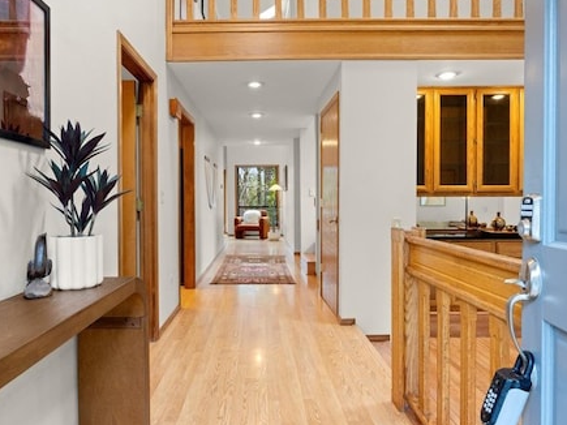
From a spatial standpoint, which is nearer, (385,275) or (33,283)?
(33,283)

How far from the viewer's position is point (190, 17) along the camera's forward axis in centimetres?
351

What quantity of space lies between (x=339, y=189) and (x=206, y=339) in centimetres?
166

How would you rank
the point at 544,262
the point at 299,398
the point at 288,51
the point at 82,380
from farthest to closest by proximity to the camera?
the point at 288,51 → the point at 299,398 → the point at 82,380 → the point at 544,262

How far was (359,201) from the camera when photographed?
141 inches

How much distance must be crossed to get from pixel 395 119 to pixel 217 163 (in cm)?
490

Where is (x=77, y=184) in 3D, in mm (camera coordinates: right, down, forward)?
(-726, -98, 1420)

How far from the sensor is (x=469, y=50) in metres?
3.55

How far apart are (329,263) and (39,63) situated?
10.7 ft

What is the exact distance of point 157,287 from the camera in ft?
10.6

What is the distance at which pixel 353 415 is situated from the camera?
2.17 meters

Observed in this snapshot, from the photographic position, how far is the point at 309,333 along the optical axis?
3.44m

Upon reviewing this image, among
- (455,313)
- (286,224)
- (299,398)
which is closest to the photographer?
(299,398)

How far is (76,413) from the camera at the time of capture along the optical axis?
5.97 ft

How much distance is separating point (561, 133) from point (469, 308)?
906mm

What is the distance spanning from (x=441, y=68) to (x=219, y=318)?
9.79 ft

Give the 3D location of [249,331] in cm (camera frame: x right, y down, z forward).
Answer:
(-29, 99, 347)

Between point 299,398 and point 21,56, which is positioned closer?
point 21,56

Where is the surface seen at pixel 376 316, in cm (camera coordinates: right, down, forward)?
(78, 88, 361)

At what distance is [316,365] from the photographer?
2.79 meters

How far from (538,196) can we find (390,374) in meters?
2.09

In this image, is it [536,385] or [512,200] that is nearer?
[536,385]

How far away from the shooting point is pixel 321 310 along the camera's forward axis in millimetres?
4132
